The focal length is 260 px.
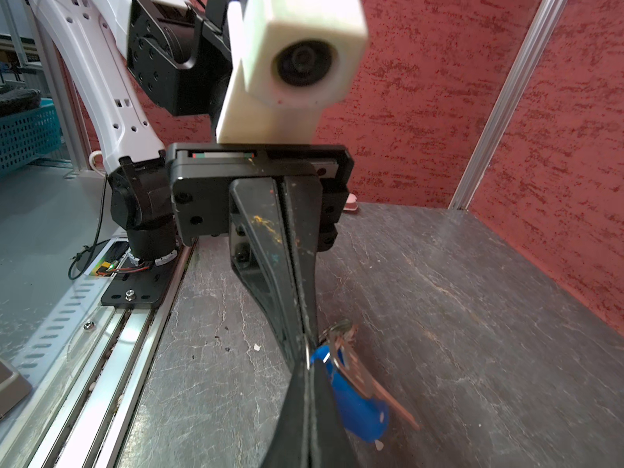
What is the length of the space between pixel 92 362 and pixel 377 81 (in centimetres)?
69.6

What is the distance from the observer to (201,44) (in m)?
0.178

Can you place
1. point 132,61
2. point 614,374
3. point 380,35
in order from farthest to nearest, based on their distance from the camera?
point 380,35
point 614,374
point 132,61

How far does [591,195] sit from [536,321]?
0.901ft

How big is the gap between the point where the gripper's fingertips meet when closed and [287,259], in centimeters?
4.4

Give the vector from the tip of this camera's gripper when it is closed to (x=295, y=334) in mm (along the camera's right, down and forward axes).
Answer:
(-5, -12, 7)

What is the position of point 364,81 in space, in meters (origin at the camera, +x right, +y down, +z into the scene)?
(0.122, -0.334, 0.615)

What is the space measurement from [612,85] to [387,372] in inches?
25.11

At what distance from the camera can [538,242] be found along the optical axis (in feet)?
2.005

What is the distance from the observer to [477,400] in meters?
0.316

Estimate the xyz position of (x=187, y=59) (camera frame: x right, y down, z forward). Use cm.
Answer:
(-9.4, -12.2, 19.2)

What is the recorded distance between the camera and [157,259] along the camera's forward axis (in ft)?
1.260

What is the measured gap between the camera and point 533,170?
625 mm

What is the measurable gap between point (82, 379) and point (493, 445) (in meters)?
0.425

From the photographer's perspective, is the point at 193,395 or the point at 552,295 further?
the point at 552,295

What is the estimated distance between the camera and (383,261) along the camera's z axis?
1.668 feet

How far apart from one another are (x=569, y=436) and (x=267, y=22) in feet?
1.505

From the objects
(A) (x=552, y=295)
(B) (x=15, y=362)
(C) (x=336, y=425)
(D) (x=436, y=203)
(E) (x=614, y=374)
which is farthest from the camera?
(D) (x=436, y=203)

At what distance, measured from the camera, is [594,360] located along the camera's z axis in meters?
0.397

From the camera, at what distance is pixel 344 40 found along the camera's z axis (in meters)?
0.075

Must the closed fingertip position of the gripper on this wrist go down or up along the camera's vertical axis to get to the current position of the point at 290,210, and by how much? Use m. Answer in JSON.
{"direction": "up", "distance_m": 0.059}

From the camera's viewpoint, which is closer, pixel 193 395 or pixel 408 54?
pixel 193 395

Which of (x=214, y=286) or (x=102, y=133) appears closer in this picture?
(x=102, y=133)

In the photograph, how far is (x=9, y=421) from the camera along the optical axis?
224mm

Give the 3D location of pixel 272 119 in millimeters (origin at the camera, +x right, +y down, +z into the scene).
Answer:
(-19, -52, 126)

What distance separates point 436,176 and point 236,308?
2.227ft

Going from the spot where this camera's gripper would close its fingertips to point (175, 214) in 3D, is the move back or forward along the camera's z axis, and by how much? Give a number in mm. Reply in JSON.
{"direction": "forward", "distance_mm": 37}
